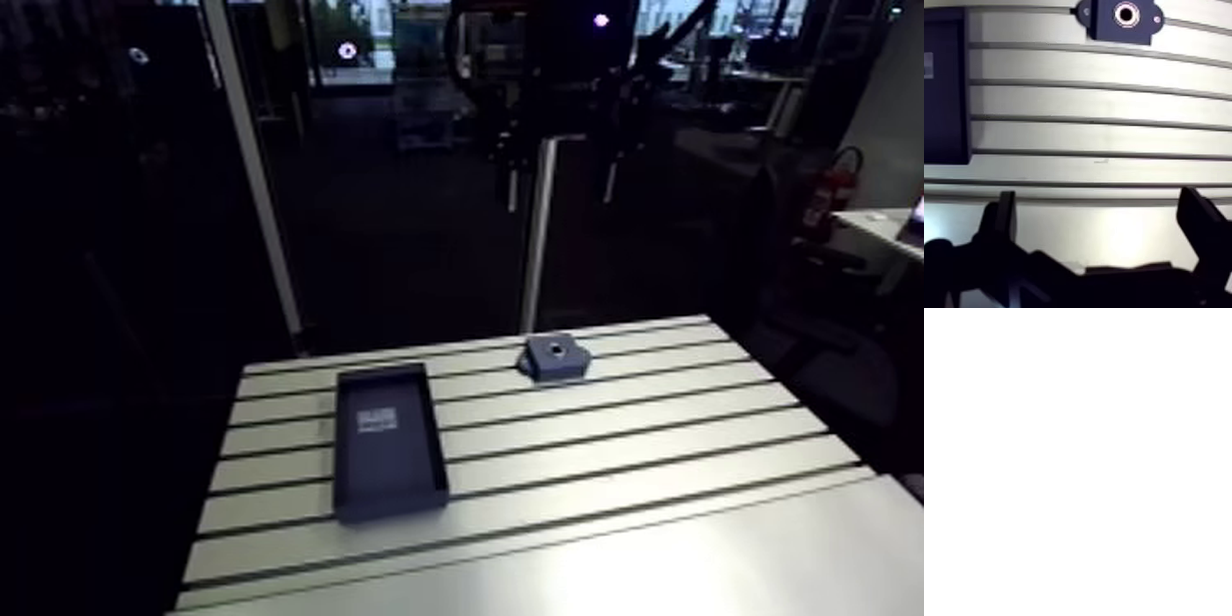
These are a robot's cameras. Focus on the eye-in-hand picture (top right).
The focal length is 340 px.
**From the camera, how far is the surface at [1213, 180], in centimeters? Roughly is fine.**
Roughly 54 centimeters from the viewpoint.

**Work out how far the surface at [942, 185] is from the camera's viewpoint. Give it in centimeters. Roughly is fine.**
Estimated at 48 centimeters.

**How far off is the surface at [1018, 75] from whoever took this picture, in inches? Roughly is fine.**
Close to 17 inches.

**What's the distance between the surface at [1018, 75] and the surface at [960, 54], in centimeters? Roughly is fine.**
Roughly 8 centimeters in a straight line.

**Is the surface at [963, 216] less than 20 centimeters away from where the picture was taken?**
No.

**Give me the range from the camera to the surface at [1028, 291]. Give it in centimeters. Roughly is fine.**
It's about 10 centimeters away.

